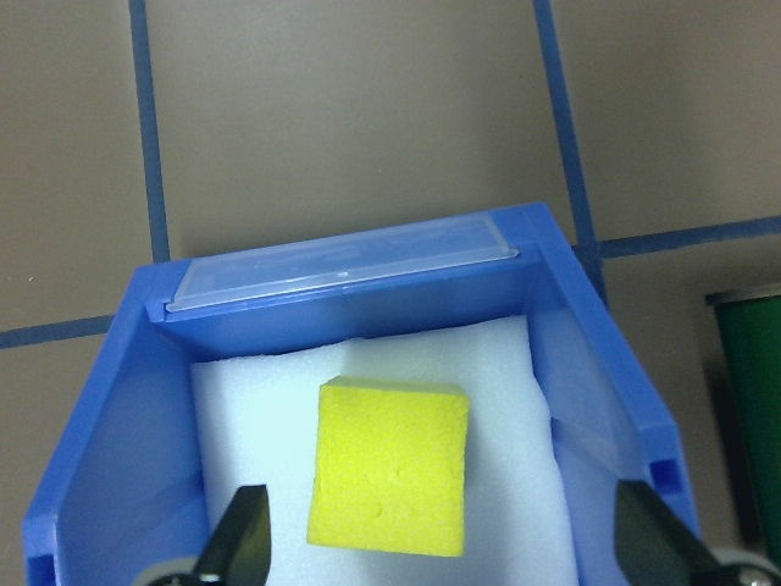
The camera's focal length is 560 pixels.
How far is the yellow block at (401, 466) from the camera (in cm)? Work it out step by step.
Physical span ~ 5.7 cm
Edge pixels: (315, 460), (464, 472)
Span in the image = sqrt((464 - 315)**2 + (472 - 460)**2) = 149 px
Distance from the camera = focal length * physical span / span in the image = 560 * 5.7 / 149 = 21.4 cm
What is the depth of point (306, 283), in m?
0.250
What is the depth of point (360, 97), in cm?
32.9
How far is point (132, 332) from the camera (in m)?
0.238
